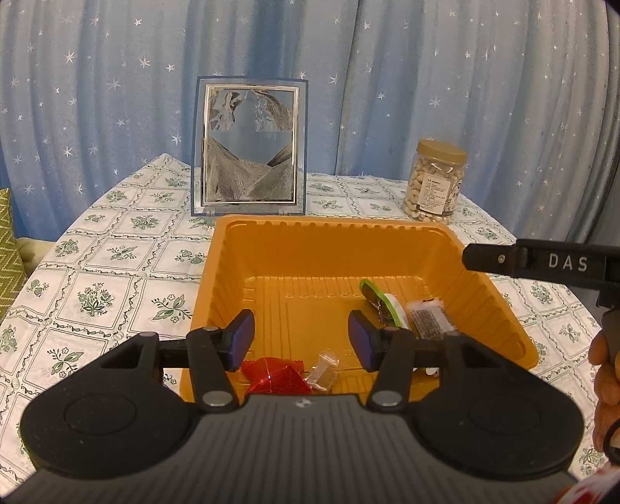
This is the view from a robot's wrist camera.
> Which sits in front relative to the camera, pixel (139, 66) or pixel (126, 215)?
Closer: pixel (126, 215)
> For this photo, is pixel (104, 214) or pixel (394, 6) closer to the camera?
Pixel (104, 214) is closer to the camera.
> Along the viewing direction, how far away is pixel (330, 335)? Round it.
26 centimeters.
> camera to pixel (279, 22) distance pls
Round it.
I'd estimate 53 centimeters.
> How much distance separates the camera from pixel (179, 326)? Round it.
The camera is 25 centimeters from pixel (179, 326).
